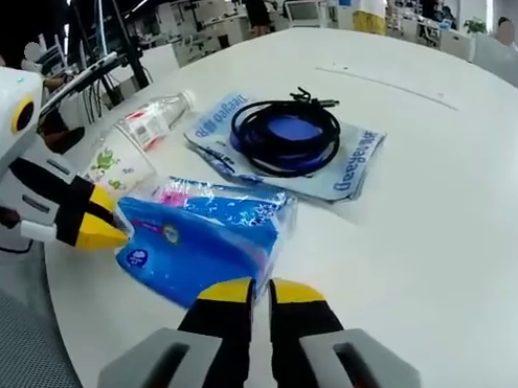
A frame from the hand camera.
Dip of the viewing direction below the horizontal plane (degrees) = 49
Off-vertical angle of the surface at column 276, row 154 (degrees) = 54
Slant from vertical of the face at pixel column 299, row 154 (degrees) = 55
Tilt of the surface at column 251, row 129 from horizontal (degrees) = 13
